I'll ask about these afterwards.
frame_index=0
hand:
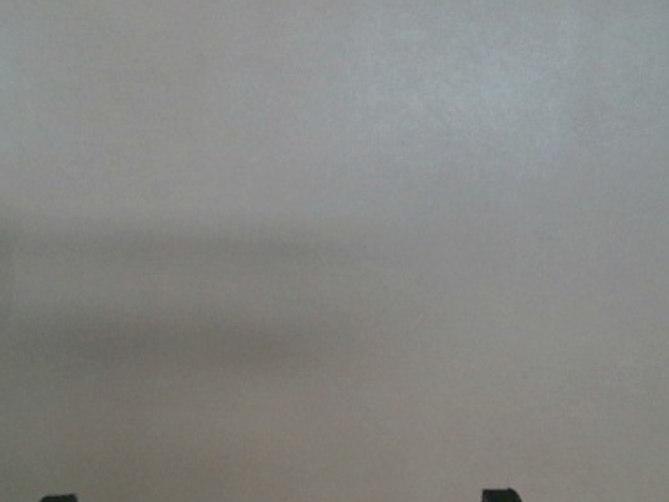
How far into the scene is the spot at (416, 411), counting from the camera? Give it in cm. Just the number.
67
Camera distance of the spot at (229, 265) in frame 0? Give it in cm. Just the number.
65
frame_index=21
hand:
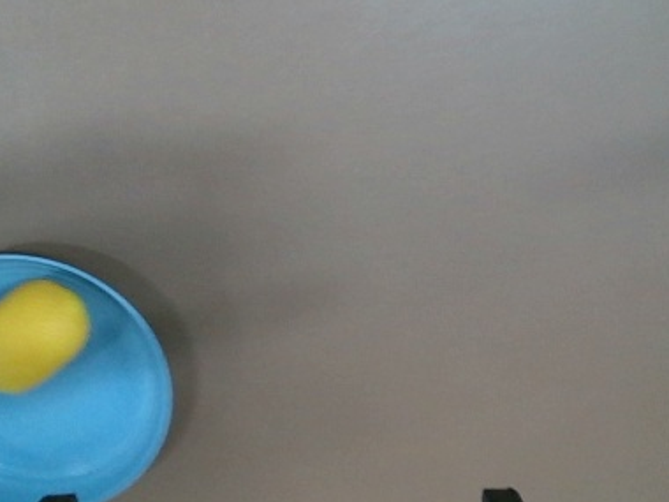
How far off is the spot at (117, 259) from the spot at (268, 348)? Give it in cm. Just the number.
12
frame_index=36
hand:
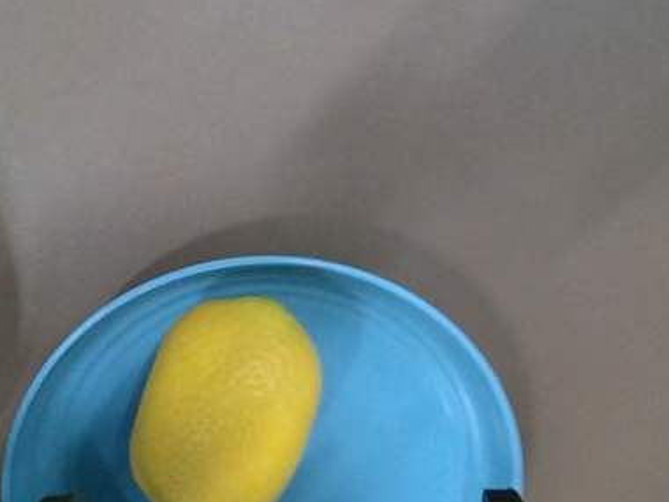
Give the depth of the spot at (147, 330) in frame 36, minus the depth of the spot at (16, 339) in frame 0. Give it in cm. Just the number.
-43
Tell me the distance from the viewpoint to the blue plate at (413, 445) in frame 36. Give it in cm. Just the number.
27
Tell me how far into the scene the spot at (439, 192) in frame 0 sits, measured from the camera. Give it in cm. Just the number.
63
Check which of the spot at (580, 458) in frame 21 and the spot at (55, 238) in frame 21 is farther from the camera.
spot at (580, 458) in frame 21
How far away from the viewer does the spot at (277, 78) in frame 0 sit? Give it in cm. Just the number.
62
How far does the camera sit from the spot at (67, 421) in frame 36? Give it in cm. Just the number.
25
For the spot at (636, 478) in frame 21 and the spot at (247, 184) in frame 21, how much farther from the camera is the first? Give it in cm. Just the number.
9
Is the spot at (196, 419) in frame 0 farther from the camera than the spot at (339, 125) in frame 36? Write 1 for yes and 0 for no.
1
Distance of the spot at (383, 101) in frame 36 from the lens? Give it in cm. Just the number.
24
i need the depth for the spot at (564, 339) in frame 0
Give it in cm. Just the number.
65
